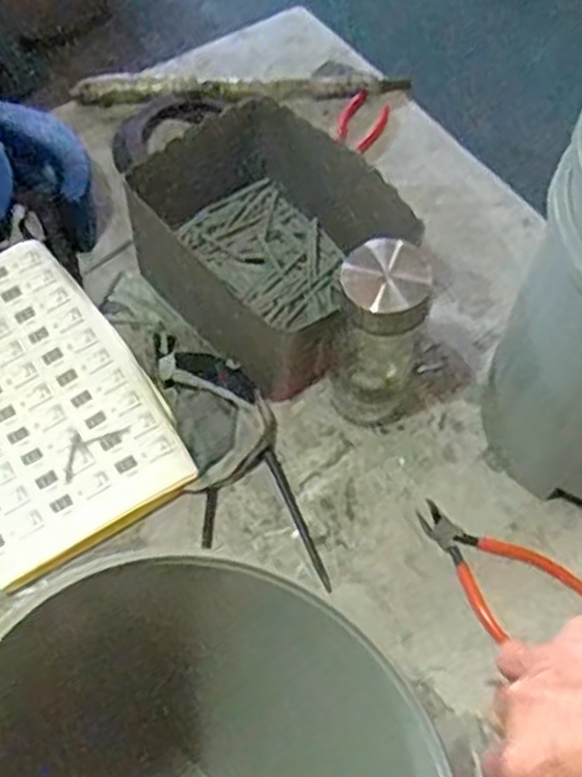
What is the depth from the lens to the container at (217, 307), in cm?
78.4
